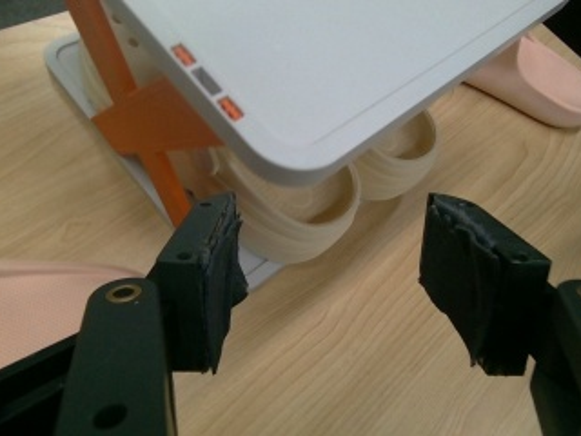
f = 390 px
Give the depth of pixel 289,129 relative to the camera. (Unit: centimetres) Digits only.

13.5

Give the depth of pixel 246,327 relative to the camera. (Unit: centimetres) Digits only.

27.1

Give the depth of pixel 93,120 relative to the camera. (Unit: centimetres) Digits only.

28.6

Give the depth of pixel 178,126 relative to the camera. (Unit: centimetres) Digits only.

17.2

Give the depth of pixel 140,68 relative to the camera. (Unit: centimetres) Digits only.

17.7

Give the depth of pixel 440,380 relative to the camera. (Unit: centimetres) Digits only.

28.6

